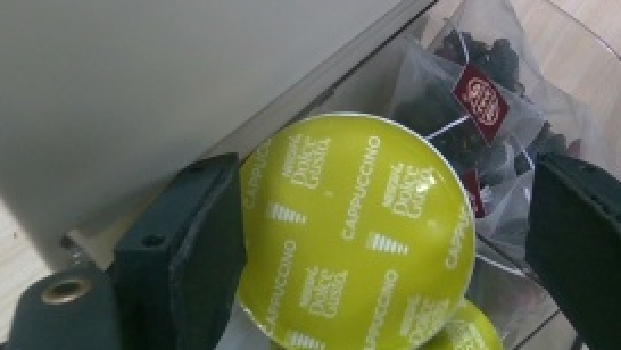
Measured in 3D, the distance from the spot at (435, 328) to the spot at (51, 164) is 0.073 m.
Along the camera's viewing axis, the spot at (230, 19) is 0.088 m out.
From the lens, the spot at (217, 180) is about 0.081 m away.
Behind the spot at (51, 164), at a greater camera distance, sits the spot at (435, 328), by 0.023 m.
Going straight from the spot at (412, 294) to the spot at (217, 180) covers 0.043 m.
The spot at (189, 37) lies at roughly 0.083 m from the camera.
